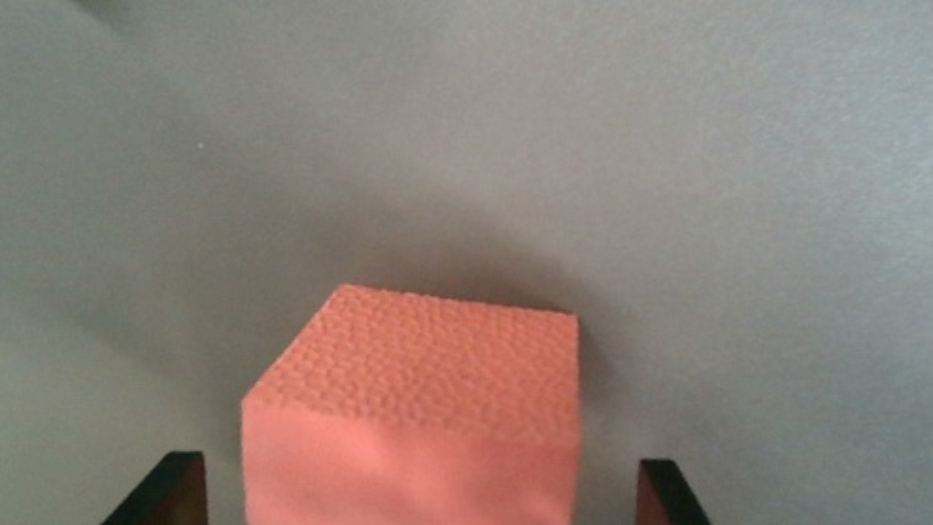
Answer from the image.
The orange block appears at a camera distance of 12.7 cm.
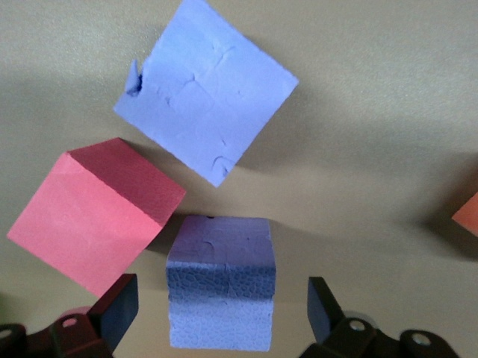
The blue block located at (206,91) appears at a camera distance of 12.7 cm.
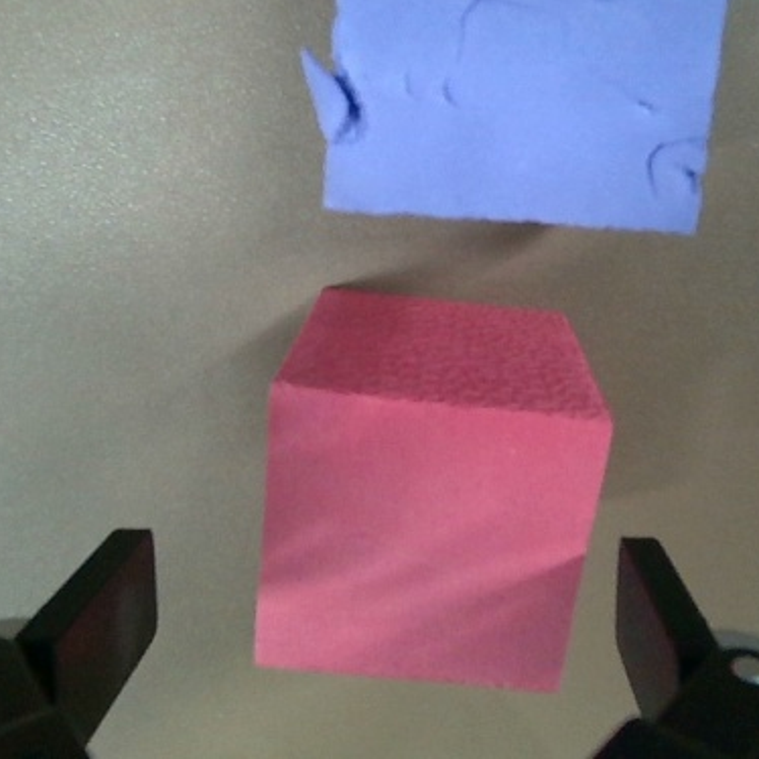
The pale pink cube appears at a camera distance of 13.5 cm.
